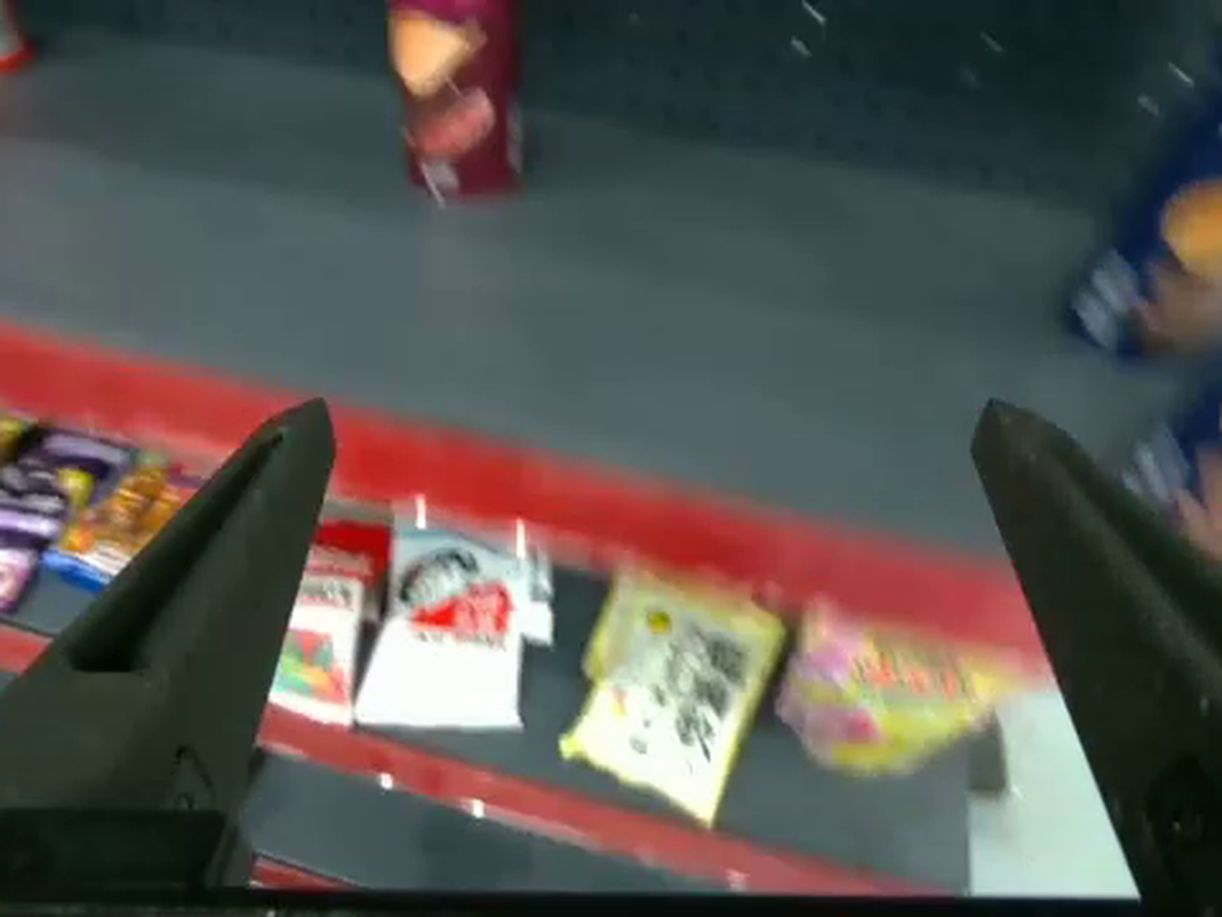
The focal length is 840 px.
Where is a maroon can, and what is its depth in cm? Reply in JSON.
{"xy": [454, 92], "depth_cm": 42.7}
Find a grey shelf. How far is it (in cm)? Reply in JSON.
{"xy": [795, 281], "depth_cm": 45.3}
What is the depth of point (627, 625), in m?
0.756
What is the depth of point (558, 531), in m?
0.365
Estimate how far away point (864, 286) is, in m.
0.454
